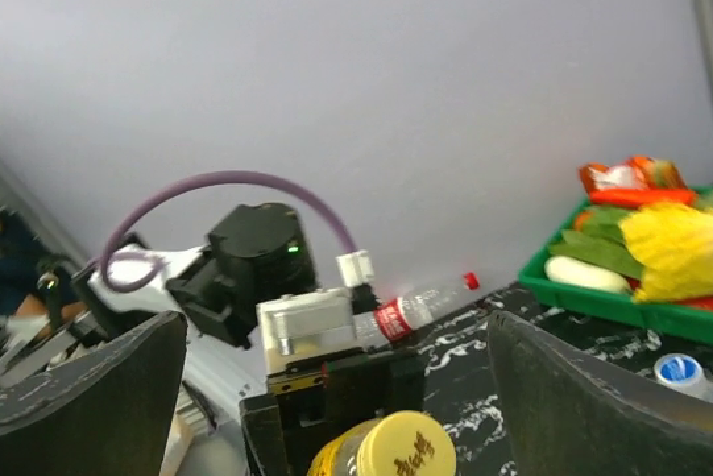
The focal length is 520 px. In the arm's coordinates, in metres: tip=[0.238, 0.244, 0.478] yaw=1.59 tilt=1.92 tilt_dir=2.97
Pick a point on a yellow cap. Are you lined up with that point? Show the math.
Yellow cap: at (406, 456)
Going straight down, the gripper lands at: (407, 430)
Gap right in the picture ≈ -0.002 m
Gap up in the picture ≈ -0.006 m
Picture right, in the arm's axes = (cos(yaw), sin(yaw)) = (cos(1.59), sin(1.59)) = (-0.019, 1.000)
Picture up, in the arm's axes = (-sin(yaw), cos(yaw)) = (-1.000, -0.019)
Move = gap right × picture right + gap up × picture up = -0.002 × (-0.019, 1.000) + (-0.006) × (-1.000, -0.019) = (0.006, -0.002) m
New position = tip + move = (0.238, 0.244) + (0.006, -0.002) = (0.244, 0.242) m
Length of the move = √(0.006² + (-0.002)²) = 0.006 m
Lined up (within 0.02 m)? 0.006 < 0.02, so yes
